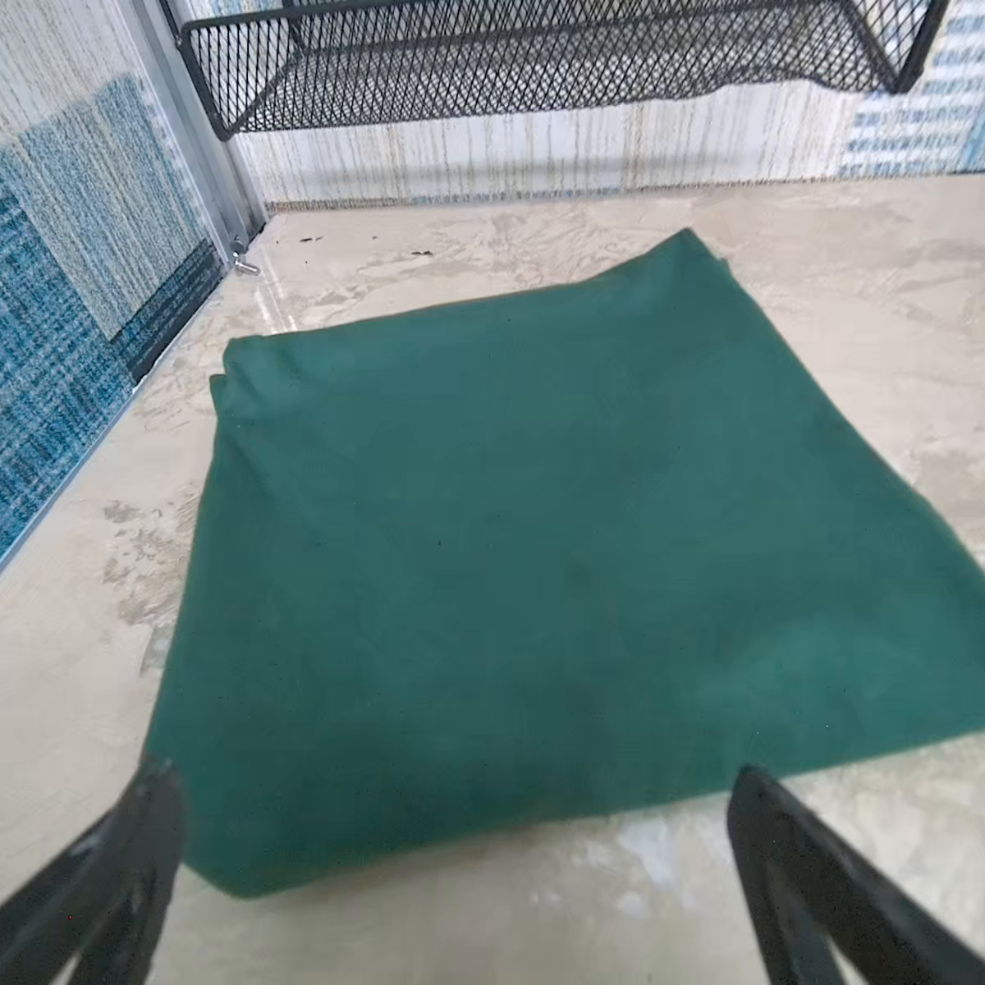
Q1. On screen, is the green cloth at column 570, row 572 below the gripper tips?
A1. No.

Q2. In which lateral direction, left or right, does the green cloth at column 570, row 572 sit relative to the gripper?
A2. It's right for the green cloth at column 570, row 572.

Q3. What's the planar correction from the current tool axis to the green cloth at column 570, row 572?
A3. It's 1.7 inches right and 1.1 inches down in the gripper's frame.

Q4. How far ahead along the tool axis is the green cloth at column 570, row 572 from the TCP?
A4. Looks like 3.9 inches.

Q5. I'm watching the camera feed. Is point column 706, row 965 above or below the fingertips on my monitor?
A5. Point column 706, row 965 appears below the fingertips in the photo.

